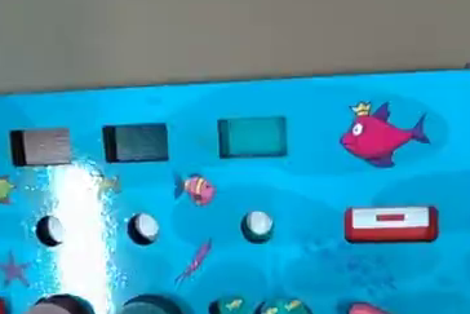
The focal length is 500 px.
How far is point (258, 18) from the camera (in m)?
0.180
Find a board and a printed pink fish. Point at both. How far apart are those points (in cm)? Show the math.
Board: at (69, 233), depth ≈ 19.7 cm
Printed pink fish: at (195, 185), depth ≈ 18.8 cm
Gap in the image plane ≈ 5.5 cm
Depth gap = 19.7 - 18.8 = 0.9 cm
Distance = sqrt(gap in the image plane^2 + depth gap^2) = sqrt(5.5^2 + 0.9^2) = 5.6 cm
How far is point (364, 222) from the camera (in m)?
0.182
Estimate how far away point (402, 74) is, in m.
0.173
